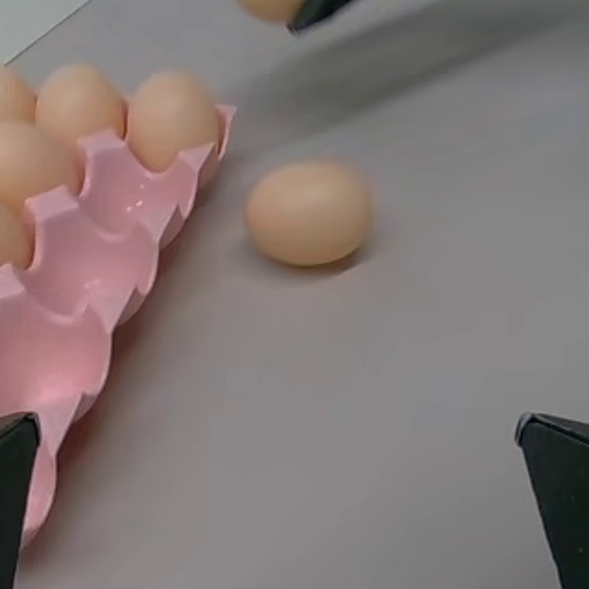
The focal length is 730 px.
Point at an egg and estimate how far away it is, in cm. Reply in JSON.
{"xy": [311, 213], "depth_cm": 25.2}
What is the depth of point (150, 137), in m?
0.288
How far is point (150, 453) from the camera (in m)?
0.229
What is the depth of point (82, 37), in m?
0.433
